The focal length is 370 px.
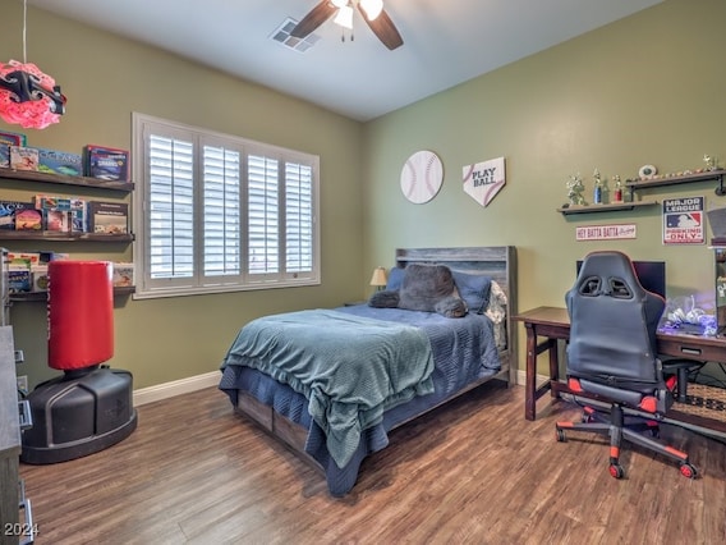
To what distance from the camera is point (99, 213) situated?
2893mm

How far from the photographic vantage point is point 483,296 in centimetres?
328

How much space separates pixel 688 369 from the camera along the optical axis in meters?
2.01

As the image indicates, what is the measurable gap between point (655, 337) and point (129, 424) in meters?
3.36

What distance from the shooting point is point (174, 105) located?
3315mm

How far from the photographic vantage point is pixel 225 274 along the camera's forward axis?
3.64m

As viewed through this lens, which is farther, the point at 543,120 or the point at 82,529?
the point at 543,120

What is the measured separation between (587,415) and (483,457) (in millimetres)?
987

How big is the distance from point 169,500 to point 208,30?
3246mm

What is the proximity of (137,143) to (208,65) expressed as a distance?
1.03m

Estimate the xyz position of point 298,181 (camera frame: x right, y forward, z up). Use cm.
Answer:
(-72, 419, 103)

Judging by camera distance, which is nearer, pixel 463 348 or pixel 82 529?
pixel 82 529

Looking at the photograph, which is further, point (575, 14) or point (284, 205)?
point (284, 205)

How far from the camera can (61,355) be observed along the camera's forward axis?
2412mm

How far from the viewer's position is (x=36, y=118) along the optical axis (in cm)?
207

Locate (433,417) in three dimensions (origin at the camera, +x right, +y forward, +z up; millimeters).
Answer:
(546, 2792, -1109)

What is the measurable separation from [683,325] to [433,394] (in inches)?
63.6

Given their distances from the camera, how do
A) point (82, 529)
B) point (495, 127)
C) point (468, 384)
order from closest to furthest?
point (82, 529), point (468, 384), point (495, 127)

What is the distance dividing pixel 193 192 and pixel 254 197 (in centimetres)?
60

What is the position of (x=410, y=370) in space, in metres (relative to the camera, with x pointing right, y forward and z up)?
(0.31, 2.34, -0.63)

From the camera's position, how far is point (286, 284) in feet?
13.5

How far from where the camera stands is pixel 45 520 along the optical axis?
1781mm

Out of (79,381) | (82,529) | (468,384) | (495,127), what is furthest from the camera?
(495,127)
